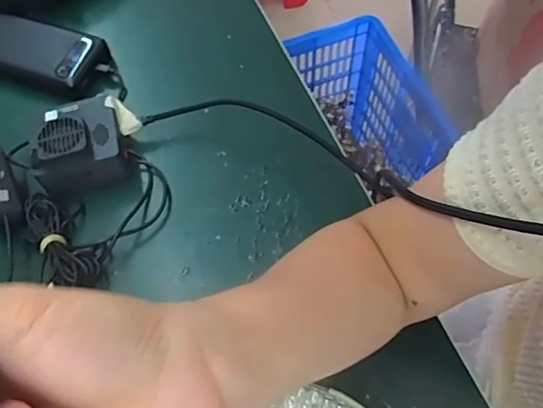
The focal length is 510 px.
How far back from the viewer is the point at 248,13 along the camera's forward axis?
56.1 cm

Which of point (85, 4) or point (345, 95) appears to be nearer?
point (85, 4)

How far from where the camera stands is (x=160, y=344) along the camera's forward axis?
0.172 metres

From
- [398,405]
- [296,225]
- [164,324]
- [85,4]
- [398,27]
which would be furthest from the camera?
[398,27]

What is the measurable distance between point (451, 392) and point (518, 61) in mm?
697

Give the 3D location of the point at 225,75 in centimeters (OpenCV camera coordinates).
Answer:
(-4.9, -13.7, 53.4)

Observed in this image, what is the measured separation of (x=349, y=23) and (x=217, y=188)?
678 millimetres

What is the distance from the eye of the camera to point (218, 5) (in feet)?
1.892

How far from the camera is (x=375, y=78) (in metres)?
1.098

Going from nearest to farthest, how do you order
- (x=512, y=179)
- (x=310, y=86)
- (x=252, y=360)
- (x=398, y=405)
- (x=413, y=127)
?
1. (x=252, y=360)
2. (x=512, y=179)
3. (x=398, y=405)
4. (x=413, y=127)
5. (x=310, y=86)

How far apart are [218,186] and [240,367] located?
28.7cm

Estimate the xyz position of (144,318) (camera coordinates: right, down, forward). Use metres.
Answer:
(-0.044, 0.039, 0.175)

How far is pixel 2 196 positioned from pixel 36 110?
0.139m

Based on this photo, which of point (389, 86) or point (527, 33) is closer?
point (527, 33)

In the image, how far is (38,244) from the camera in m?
0.425

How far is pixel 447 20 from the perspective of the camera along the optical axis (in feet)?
4.201

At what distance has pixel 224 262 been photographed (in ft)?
1.433

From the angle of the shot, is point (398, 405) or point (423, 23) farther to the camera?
point (423, 23)

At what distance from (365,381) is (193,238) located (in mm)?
184

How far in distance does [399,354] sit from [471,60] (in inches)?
42.64

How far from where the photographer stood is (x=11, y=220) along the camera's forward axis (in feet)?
1.404

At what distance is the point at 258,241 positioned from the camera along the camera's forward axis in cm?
44.5

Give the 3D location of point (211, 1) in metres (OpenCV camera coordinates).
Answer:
(-0.071, -0.238, 0.583)
